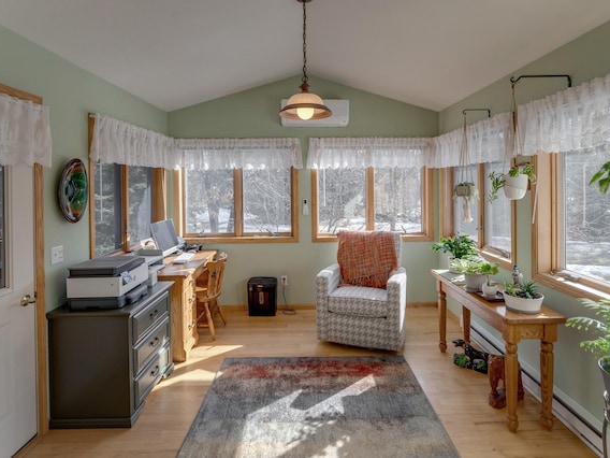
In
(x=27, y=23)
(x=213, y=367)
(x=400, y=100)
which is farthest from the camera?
(x=400, y=100)

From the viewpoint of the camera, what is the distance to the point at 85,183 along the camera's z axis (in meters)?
2.97

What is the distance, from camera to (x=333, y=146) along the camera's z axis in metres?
4.85

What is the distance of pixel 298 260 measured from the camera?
5.01 meters

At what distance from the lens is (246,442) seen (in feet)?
7.78

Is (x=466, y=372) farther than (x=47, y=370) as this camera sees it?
Yes

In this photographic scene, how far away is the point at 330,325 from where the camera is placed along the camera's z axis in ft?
12.4

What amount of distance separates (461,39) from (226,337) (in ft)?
11.1

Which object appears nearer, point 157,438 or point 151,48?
point 157,438

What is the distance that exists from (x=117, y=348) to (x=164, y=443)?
64 cm

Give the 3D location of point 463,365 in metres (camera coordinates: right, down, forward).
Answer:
(1.31, 1.12, 3.30)

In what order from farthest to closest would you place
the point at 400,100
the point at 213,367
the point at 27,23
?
1. the point at 400,100
2. the point at 213,367
3. the point at 27,23

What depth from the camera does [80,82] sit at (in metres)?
2.96

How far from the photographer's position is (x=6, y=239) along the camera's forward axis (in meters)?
2.27

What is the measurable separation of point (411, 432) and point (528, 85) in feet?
8.28

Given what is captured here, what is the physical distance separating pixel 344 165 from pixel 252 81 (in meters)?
1.41

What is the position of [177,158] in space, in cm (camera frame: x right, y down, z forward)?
(-150, -83, 486)

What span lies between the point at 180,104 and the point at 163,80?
3.23 feet

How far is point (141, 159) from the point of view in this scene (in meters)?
3.90

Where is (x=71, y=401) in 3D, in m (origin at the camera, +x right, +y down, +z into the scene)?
(-1.45, 1.07, 2.58)

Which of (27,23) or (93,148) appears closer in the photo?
(27,23)

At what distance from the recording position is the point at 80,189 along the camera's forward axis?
2903 mm

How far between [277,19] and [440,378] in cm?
306
